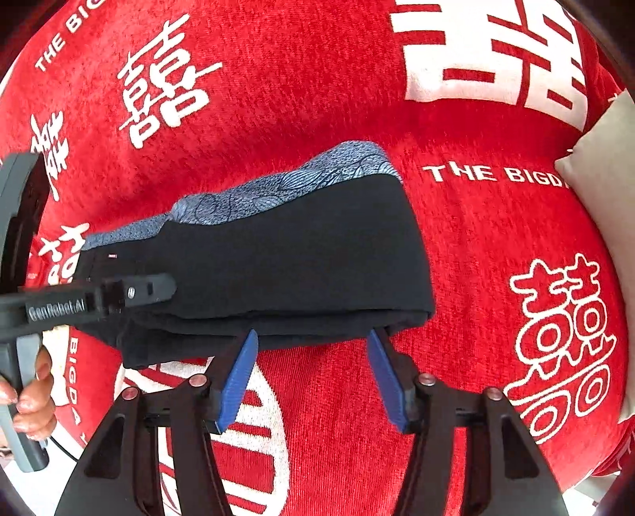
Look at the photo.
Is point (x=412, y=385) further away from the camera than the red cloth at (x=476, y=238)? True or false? false
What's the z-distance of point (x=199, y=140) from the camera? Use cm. Somewhere near 26.3 centimetres.
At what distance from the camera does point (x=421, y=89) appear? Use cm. Approximately 19.1 centimetres.
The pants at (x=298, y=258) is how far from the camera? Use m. 0.180 metres or so.
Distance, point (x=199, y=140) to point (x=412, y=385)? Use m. Around 0.334 metres.
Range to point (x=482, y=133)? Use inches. Looks like 8.9 inches.
